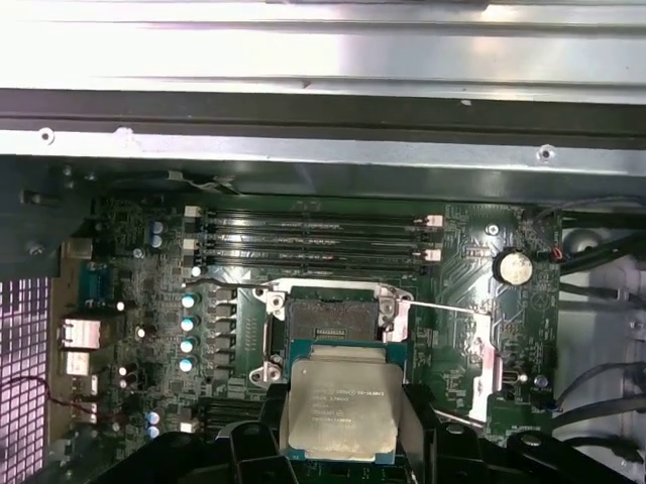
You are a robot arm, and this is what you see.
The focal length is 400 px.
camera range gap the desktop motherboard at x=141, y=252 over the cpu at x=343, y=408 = 11.0 cm.
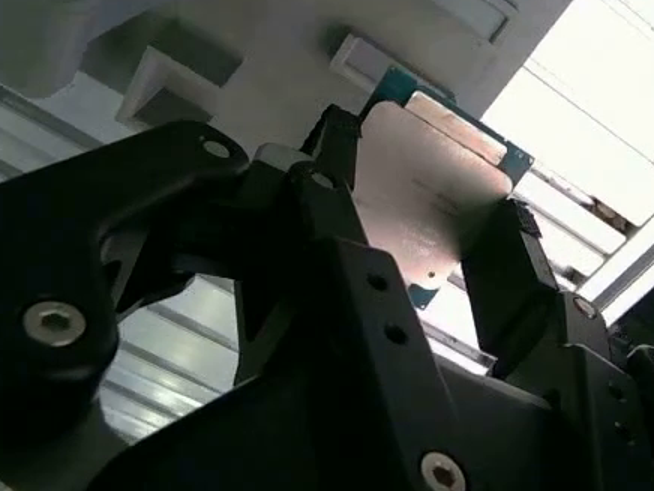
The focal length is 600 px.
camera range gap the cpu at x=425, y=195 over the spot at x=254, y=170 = 3.5 cm.
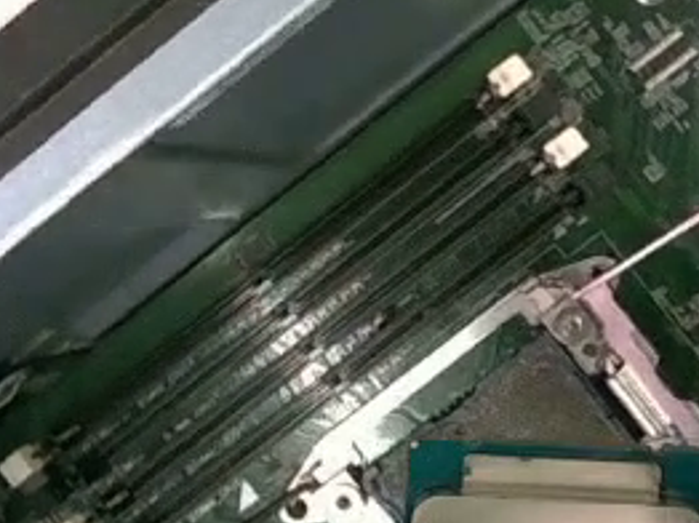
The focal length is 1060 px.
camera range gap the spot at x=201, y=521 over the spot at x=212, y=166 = 8.0 cm.
